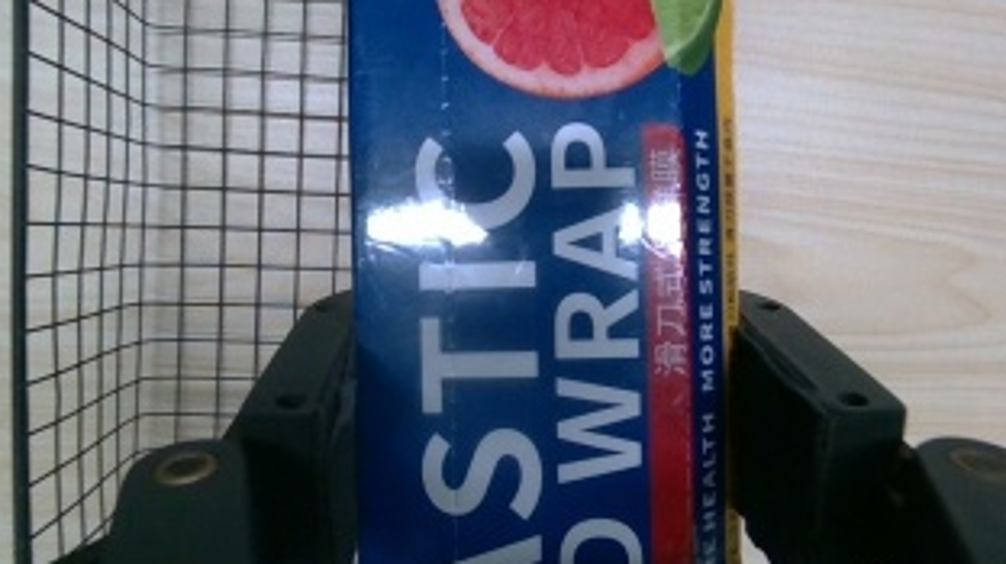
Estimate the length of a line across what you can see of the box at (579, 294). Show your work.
Real size: about 3.9 cm
Edge pixels: (355, 297), (732, 292)
Size in the image = sqrt((732 - 355)^2 + (297 - 292)^2) = 377 px
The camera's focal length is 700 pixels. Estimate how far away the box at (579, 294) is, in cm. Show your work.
Depth = focal length * real size / size in the image = 700 * 3.9 / 377 = 7.2 cm
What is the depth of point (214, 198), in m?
0.239
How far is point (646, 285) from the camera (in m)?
0.072
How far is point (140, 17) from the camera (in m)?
0.224
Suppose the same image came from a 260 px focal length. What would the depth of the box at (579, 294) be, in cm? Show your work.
Depth = focal length * real size / size in the image = 260 * 3.9 / 377 = 2.7 cm
